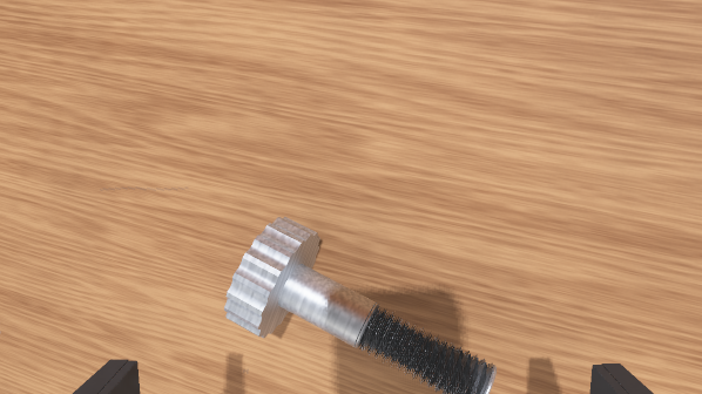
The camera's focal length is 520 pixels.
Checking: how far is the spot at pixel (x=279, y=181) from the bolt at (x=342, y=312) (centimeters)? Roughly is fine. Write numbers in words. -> five centimetres
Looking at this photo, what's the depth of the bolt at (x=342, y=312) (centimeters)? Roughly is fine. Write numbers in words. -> sixteen centimetres
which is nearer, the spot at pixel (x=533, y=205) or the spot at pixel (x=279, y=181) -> the spot at pixel (x=533, y=205)
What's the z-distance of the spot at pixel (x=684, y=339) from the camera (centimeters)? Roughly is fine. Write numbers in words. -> fifteen centimetres
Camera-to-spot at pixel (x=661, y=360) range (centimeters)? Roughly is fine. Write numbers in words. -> sixteen centimetres
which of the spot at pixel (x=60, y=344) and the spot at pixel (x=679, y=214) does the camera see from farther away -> the spot at pixel (x=60, y=344)
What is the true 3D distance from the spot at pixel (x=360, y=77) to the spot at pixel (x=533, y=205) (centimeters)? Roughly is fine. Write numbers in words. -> seven centimetres
